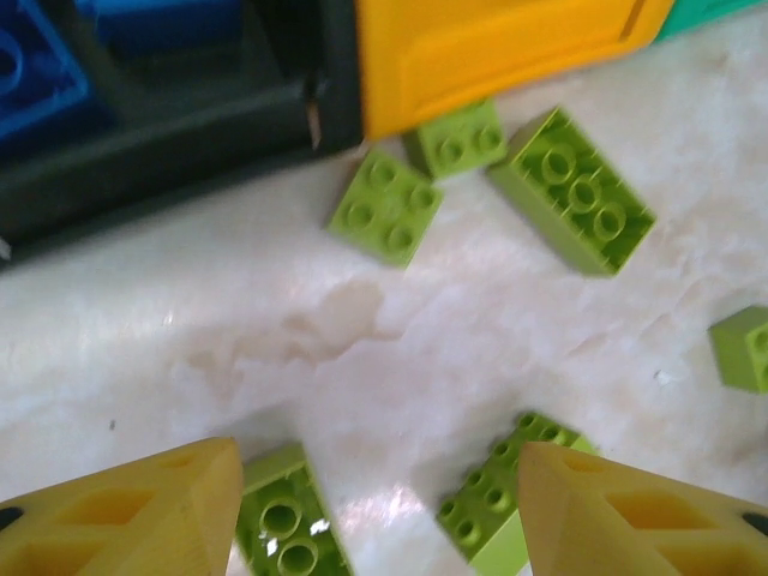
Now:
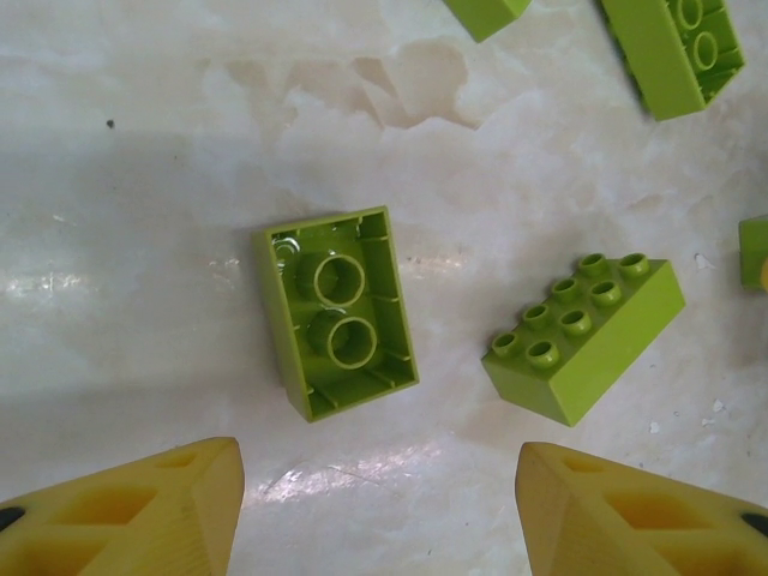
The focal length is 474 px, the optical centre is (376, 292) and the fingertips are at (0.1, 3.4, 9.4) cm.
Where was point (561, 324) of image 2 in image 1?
[485, 501]
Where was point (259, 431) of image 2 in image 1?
out of view
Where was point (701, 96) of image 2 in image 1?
[607, 268]
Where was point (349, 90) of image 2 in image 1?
[283, 345]
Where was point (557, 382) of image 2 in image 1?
[478, 560]
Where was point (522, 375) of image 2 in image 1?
[456, 546]
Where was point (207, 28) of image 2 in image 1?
[167, 339]
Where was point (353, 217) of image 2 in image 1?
[281, 475]
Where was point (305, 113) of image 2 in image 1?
[250, 374]
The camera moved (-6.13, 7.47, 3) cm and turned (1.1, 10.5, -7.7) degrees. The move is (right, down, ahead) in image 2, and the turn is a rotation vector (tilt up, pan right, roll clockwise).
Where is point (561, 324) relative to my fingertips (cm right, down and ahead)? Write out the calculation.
Match in image 1: (485, 501)
Lens distortion: small
With the camera's turn undone = (485, 501) rotated by (-1.1, -10.5, 7.7) degrees = (368, 515)
Parallax in x = 368 - 561 = -193 px
Pixels from centre = 368 - 376 = -8 px
Depth = (focal length * move right - pixels from centre * move ahead) / parallax = (474 * (-6.13) - (-8) * 3) / (-193) = (-2905.62 - (-24)) / (-193) = -2881.62 / (-193) = 14.9 cm
Right of the camera = (x - centre x) * depth / focal length = (561 - 376) * 14.9 / 474 = 5.8 cm
Down from the camera = (y - centre y) * depth / focal length = (324 - 292) * 14.9 / 474 = 1.0 cm
From the fingertips = (right, down, depth) - fingertips = (5.8, 1.0, 14.9) - (0.1, 3.4, 9.4) = (5.7, -2.4, 5.5) cm
Would closing now pinch that exact spot? no
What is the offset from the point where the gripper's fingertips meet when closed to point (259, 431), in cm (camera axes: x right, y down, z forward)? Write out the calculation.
Match in image 1: out of view, so can't triangulate
Depth ~ 13.2 cm
Right of the camera = (x - centre x) * depth / focal length = (259 - 376) * 13.2 / 474 = -3.3 cm
Down from the camera = (y - centre y) * depth / focal length = (431 - 292) * 13.2 / 474 = 3.9 cm
From the fingertips = (right, down, depth) - fingertips = (-3.3, 3.9, 13.2) - (0.1, 3.4, 9.4) = (-3.4, 0.5, 3.8) cm
Would closing now pinch that exact spot? no
